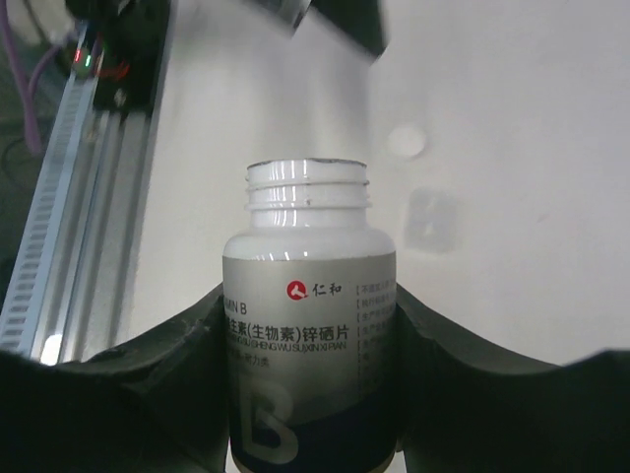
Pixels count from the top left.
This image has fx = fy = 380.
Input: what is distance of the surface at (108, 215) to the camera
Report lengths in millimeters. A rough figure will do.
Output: 402 mm
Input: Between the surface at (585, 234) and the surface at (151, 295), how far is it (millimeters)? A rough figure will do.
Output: 431 mm
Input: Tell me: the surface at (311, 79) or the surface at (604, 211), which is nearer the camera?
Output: the surface at (604, 211)
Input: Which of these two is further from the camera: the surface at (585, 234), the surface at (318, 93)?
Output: the surface at (318, 93)
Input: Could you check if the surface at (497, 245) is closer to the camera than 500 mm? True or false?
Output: true
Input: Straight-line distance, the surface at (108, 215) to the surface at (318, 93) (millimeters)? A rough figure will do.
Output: 271 mm
